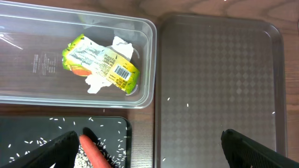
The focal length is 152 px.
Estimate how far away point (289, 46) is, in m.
0.371
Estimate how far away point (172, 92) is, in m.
0.323
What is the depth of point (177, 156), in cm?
31.7
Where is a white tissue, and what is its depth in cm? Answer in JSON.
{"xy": [122, 46], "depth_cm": 28.6}
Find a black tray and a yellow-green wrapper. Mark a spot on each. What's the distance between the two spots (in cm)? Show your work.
Black tray: pixel (28, 128), depth ≈ 28.1 cm
Yellow-green wrapper: pixel (100, 63), depth ≈ 26.3 cm
Offset across the image ≈ 18.6 cm
Depth offset = 28.1 - 26.3 = 1.8 cm
Straight-line distance = √(offset across the image² + depth offset²) = √(18.6² + 1.8²) = 18.7 cm
